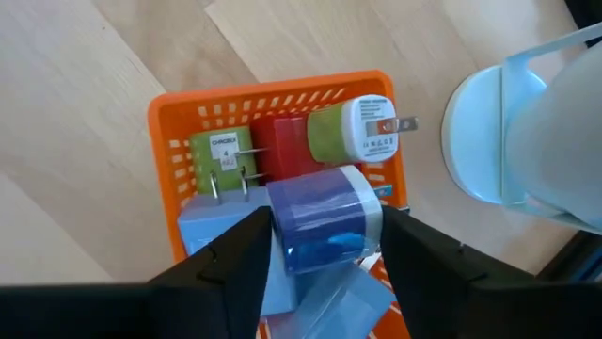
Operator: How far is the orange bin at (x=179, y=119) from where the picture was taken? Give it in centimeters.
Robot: 13.8 centimeters
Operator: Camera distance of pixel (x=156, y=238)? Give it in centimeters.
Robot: 18.2 centimeters
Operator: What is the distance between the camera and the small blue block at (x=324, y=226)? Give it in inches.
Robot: 3.8 inches
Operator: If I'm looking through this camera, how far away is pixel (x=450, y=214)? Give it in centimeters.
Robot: 23.1 centimeters
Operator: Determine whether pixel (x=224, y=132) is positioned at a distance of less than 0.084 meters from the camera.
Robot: no
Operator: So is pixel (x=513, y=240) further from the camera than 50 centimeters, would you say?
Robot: no
